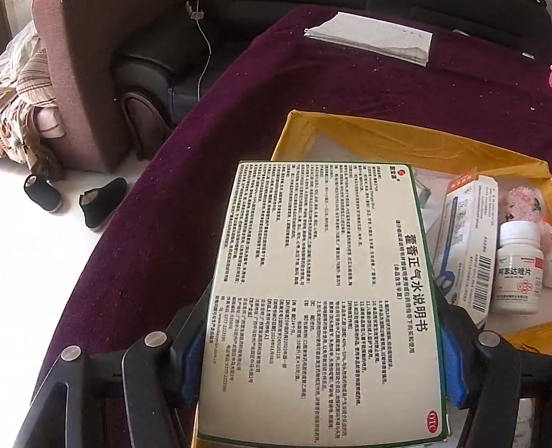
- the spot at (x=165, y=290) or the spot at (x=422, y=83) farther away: spot at (x=422, y=83)
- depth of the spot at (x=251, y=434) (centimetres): 7
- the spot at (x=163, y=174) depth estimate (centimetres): 22
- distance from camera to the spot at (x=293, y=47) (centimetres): 36
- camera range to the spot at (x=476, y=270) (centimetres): 15
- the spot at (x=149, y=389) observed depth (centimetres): 6
